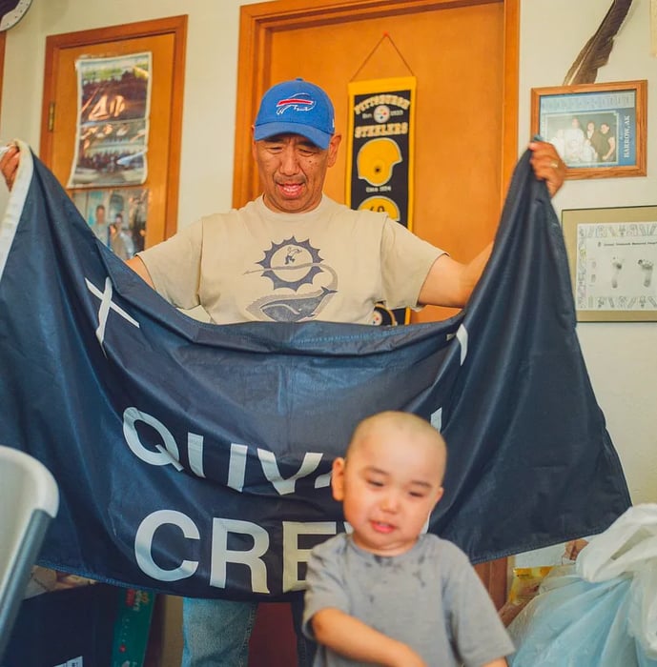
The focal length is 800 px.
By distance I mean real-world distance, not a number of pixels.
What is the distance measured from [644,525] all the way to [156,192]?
195 centimetres

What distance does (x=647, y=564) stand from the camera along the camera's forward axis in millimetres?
1547

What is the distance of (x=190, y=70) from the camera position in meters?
2.83

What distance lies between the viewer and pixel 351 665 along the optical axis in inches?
44.2

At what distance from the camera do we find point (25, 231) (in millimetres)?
1540

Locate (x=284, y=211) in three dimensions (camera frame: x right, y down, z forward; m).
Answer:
(-0.11, -0.30, 1.94)

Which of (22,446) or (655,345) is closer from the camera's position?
(22,446)

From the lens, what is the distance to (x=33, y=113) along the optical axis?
9.91 feet

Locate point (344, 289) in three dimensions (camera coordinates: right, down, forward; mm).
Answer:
(36, -100, 1799)

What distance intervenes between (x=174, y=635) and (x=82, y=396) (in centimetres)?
140

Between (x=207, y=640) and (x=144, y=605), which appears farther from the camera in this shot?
(x=144, y=605)

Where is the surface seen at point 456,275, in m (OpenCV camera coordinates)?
(0.29, -0.13, 1.79)

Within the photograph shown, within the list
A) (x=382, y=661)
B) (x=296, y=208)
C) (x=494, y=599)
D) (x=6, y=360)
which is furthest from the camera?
(x=494, y=599)

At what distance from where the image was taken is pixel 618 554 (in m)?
1.65

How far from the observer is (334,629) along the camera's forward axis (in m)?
1.09

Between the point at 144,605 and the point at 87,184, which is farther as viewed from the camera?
the point at 87,184

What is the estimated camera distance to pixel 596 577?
160 centimetres

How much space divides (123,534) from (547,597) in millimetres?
928

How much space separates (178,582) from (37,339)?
21.4 inches

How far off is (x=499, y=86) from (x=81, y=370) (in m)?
1.67

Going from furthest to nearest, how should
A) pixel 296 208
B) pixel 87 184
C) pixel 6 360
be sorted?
pixel 87 184 → pixel 296 208 → pixel 6 360

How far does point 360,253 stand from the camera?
1.85m

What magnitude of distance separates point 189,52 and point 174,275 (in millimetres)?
1287
